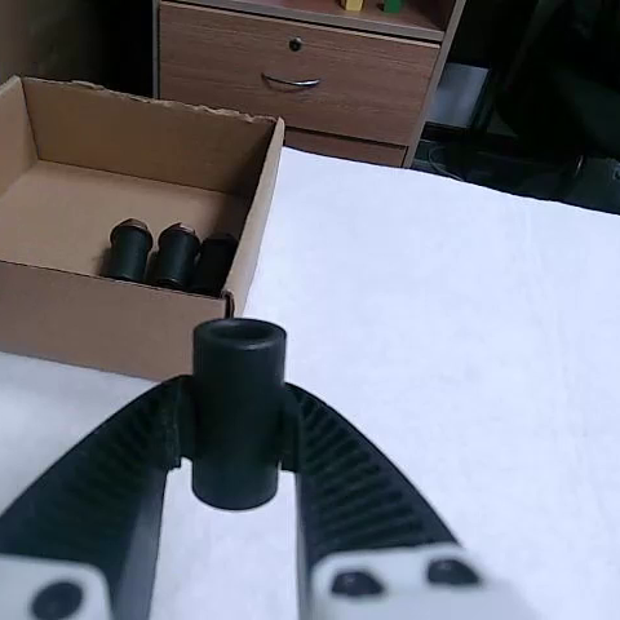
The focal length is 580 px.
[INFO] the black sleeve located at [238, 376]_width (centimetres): 2.0
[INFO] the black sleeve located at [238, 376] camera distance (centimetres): 12.3
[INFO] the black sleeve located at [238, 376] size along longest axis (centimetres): 4.3
